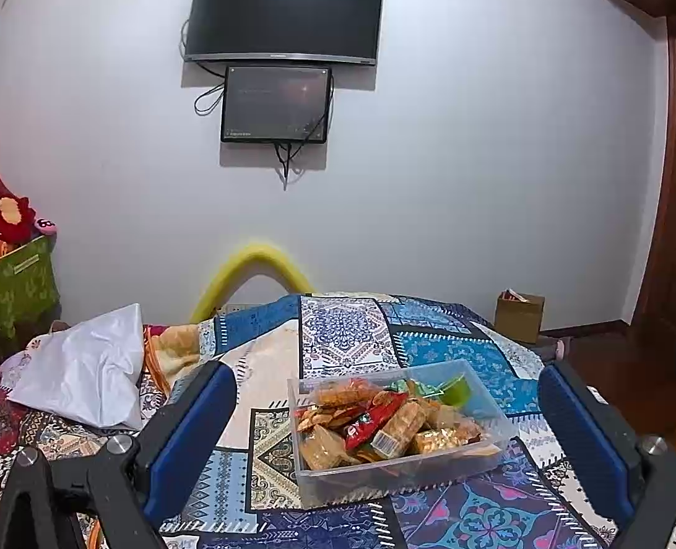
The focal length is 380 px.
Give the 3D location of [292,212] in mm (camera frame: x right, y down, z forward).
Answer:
(-181, -241, 1476)

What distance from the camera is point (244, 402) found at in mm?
548

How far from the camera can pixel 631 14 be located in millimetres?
1263

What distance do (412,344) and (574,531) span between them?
0.45 m

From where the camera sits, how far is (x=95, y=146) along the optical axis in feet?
4.18

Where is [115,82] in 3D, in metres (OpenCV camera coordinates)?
(-0.931, -0.748, 1.203)

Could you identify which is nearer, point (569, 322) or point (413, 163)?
point (413, 163)

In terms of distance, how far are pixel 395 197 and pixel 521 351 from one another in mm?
919

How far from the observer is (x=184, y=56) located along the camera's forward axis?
3.800ft

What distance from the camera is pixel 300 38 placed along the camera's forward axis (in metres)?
1.19

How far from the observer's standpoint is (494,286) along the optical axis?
5.586 feet

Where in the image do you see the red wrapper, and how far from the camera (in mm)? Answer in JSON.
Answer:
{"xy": [367, 416], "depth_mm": 408}

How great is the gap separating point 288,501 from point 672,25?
2673 millimetres

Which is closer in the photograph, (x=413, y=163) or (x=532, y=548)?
(x=532, y=548)

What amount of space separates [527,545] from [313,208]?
1344 mm

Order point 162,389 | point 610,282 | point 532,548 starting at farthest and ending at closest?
point 610,282 → point 162,389 → point 532,548

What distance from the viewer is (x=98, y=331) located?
85.6 cm

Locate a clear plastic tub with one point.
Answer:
(397, 476)

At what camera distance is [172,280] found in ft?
4.93
